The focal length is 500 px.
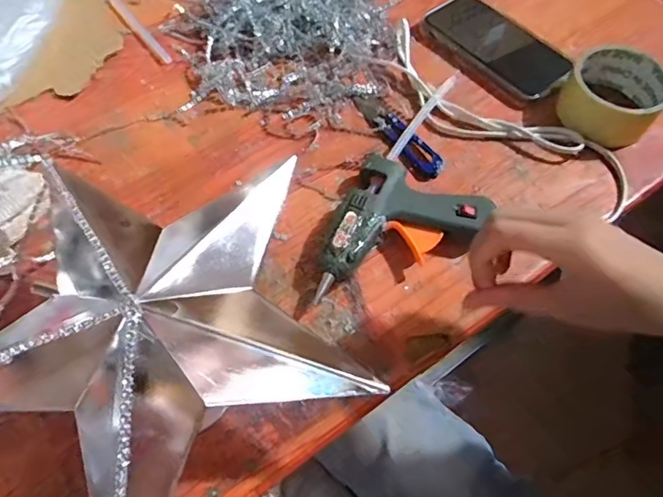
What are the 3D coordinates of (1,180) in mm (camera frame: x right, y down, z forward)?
(-262, -54, 398)

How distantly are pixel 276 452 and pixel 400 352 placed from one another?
0.107m

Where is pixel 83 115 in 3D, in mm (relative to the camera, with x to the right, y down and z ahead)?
(-227, -122, 460)

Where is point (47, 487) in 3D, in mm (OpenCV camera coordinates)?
(-177, 149, 313)

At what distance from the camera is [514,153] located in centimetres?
45.3

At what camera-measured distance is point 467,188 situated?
0.438 meters

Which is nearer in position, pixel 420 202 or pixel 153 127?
pixel 420 202

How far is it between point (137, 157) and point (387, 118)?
22.8 cm

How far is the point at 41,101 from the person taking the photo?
18.55 inches

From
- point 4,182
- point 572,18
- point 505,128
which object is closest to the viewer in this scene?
point 4,182

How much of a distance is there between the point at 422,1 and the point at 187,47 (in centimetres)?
27.2

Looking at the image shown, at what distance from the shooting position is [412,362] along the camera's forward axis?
0.355 m

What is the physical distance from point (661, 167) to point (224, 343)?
1.488 ft

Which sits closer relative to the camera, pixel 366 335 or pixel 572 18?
pixel 366 335

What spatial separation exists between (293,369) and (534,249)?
0.147 meters

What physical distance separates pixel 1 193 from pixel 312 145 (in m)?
0.253

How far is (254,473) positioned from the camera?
31.7 centimetres

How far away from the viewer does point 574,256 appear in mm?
265

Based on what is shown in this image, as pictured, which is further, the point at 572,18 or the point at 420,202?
the point at 572,18

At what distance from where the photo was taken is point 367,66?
1.635 feet

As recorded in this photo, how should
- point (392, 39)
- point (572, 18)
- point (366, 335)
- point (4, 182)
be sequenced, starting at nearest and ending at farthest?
point (366, 335)
point (4, 182)
point (392, 39)
point (572, 18)

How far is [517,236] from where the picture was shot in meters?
0.277

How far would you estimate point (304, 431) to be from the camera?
331 mm
